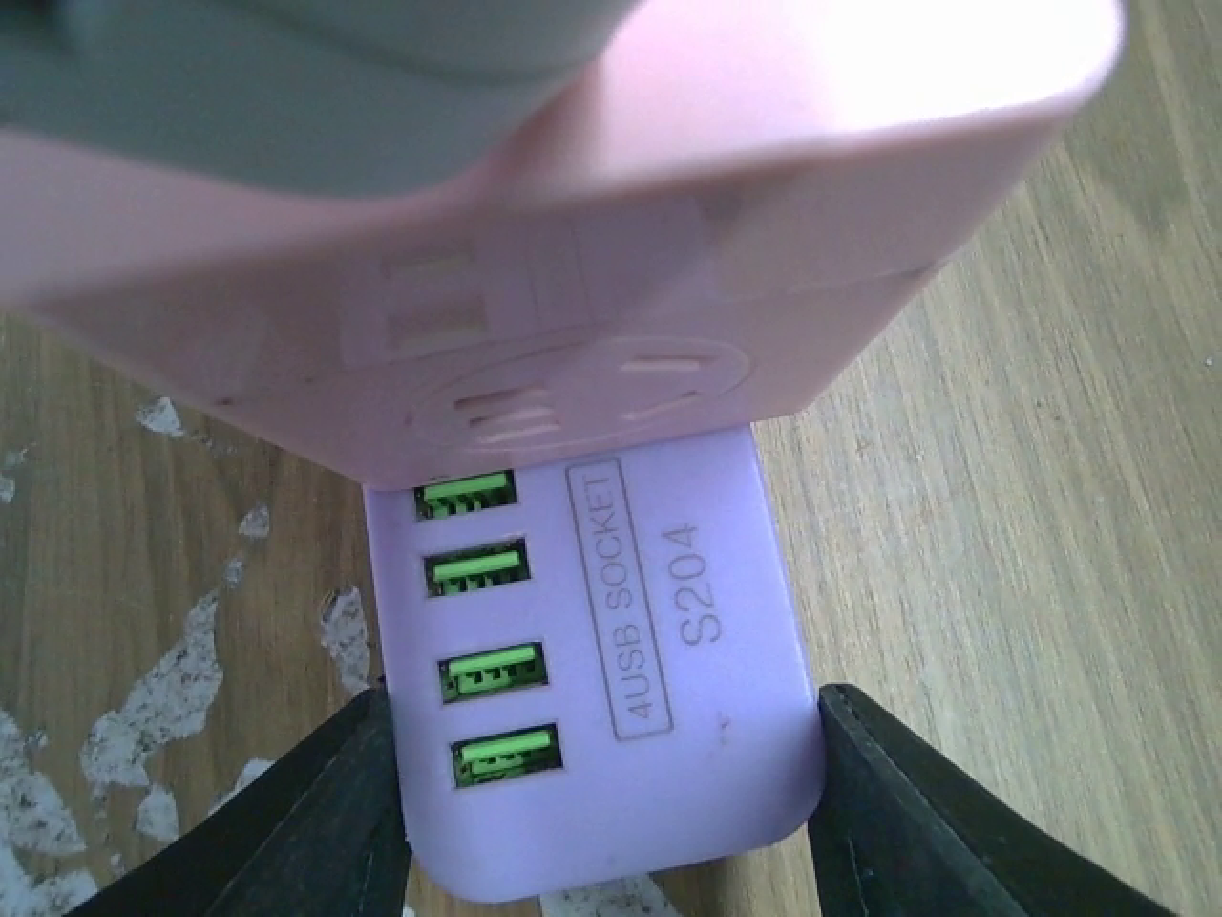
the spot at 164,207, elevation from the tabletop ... 8.8 centimetres.
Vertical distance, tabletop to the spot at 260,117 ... 9.1 centimetres.
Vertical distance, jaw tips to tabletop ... 2.0 centimetres.
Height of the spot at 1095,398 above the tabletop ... 0.0 centimetres.
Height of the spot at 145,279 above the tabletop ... 8.7 centimetres.
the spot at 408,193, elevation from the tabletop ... 8.9 centimetres.
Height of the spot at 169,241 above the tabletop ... 8.8 centimetres.
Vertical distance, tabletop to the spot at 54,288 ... 8.7 centimetres.
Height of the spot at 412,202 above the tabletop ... 8.8 centimetres.
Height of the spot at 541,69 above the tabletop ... 9.2 centimetres.
